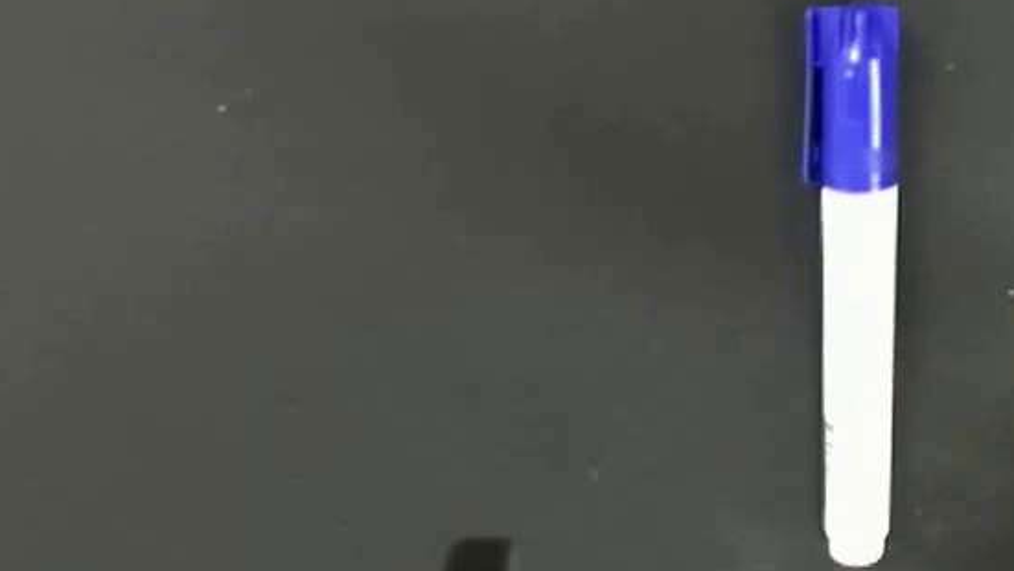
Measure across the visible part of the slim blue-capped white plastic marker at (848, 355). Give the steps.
Actual size ≈ 13.2 cm
Edge pixels: (847, 564), (852, 4)
Apparent size = sqrt((852 - 847)^2 + (564 - 4)^2) = 560 px
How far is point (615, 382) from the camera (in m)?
0.32
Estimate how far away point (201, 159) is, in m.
0.30
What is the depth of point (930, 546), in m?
0.34
